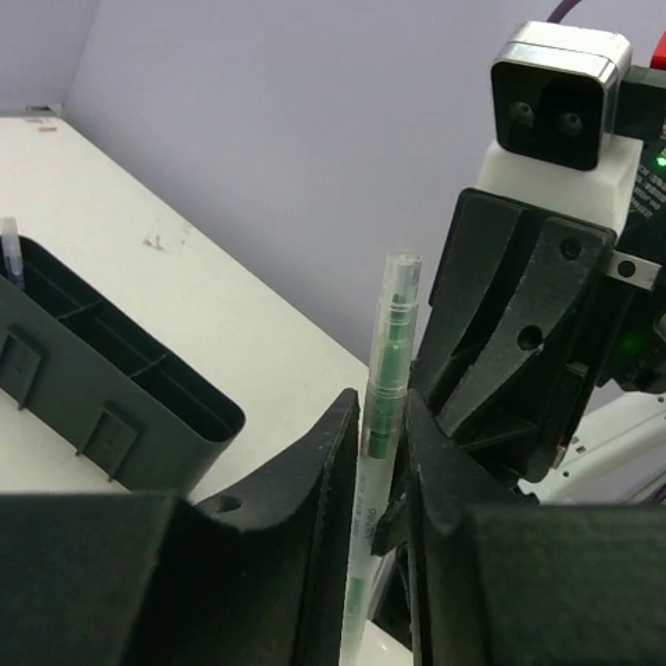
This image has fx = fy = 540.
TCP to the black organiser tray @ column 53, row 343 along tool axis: 18.3 centimeters.
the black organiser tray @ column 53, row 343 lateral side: Left.
